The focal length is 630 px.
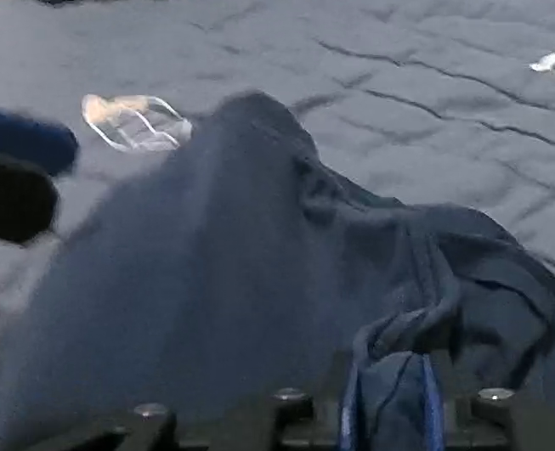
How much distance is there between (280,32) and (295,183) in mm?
303

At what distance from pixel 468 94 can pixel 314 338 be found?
0.263m

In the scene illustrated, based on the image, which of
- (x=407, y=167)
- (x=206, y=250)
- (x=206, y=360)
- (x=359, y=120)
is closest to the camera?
(x=206, y=360)

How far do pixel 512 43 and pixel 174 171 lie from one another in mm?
331

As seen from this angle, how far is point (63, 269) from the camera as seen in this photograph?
219 millimetres

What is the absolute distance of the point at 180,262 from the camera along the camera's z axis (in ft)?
0.701

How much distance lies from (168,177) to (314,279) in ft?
0.242

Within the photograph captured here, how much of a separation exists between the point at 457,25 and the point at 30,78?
37.2 centimetres

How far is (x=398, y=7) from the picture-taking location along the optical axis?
0.541m

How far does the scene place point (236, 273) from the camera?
0.708 ft

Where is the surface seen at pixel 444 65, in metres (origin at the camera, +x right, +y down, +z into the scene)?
(0.119, -0.116, 0.438)

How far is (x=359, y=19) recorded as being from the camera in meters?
0.525

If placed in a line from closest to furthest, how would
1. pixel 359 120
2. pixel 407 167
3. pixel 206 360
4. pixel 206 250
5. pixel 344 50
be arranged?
pixel 206 360, pixel 206 250, pixel 407 167, pixel 359 120, pixel 344 50

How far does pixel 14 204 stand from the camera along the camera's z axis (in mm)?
138

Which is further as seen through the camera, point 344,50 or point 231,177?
point 344,50

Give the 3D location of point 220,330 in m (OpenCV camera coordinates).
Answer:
(-0.019, 0.034, 0.202)

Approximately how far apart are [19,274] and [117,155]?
0.110 meters

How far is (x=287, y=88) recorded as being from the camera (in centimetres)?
42.8

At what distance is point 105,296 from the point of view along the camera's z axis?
0.207 metres

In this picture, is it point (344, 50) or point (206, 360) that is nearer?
point (206, 360)

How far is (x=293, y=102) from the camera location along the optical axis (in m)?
0.410

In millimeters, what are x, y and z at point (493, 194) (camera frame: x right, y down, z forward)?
(110, -16, 313)
